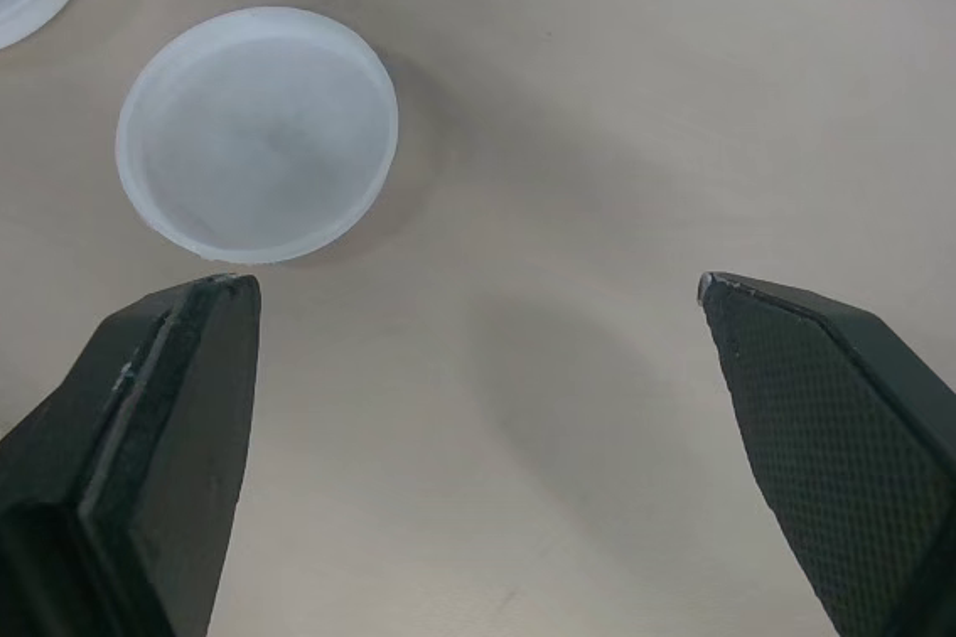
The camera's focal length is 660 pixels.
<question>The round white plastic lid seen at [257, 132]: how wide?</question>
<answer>I'd estimate 6.5 centimeters.</answer>
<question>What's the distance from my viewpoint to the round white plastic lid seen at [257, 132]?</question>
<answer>Estimated at 15.2 centimeters.</answer>
